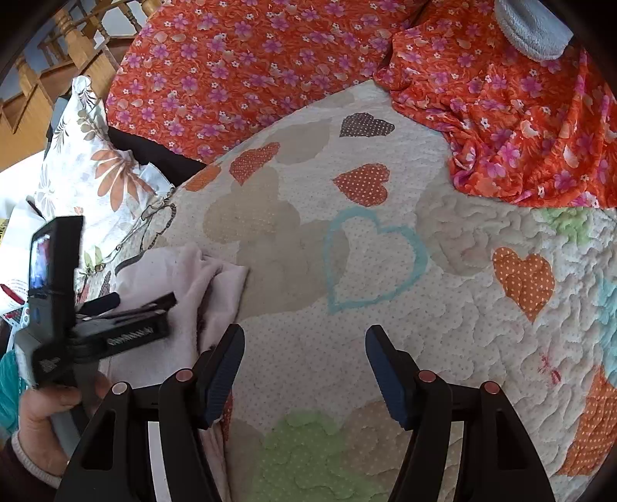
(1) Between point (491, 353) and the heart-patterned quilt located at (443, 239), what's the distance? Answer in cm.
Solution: 9.2
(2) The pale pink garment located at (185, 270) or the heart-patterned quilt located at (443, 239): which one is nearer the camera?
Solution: heart-patterned quilt
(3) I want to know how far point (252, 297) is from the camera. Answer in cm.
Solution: 20.1
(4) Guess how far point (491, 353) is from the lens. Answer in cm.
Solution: 10.4
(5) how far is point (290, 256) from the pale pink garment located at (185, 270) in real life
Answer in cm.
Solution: 10.8
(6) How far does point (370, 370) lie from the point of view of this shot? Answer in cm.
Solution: 13.6
